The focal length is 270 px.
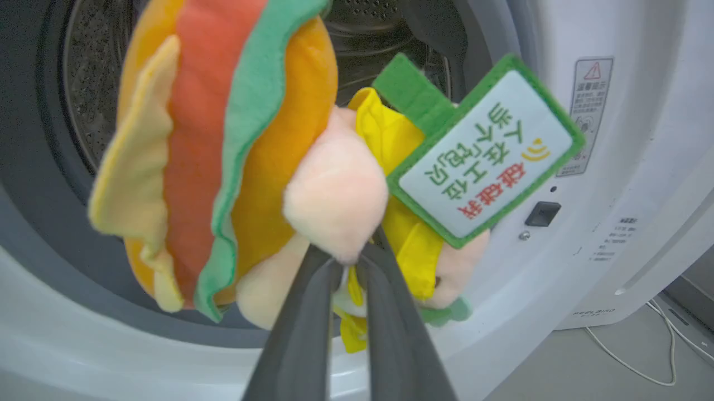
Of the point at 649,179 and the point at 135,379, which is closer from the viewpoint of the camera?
the point at 649,179

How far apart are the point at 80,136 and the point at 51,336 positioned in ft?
0.543

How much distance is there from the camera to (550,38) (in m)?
0.144

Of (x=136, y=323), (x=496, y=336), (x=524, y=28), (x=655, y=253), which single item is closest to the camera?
(x=524, y=28)

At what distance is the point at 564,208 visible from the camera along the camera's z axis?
8.38 inches

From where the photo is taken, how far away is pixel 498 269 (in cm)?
24.5

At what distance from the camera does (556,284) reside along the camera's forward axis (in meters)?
0.237

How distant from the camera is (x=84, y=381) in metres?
0.221

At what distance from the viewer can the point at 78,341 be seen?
0.216m

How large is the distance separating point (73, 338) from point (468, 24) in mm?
368

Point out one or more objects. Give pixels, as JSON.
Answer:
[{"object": "grey gasket", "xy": [33, 233]}, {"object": "steel drum", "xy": [391, 33]}, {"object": "plush toy", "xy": [234, 150]}, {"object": "green-and-white tag", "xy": [485, 150]}]

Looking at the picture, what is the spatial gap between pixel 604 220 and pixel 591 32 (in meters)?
0.138

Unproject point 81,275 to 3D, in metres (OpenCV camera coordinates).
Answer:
(-0.188, 0.057, 0.182)

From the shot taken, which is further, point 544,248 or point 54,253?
point 544,248

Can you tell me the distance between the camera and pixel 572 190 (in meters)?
0.205

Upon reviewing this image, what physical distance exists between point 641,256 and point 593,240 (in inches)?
20.34

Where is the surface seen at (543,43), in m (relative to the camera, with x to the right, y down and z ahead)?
(0.105, -0.083, 0.145)

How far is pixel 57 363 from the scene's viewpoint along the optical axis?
211mm
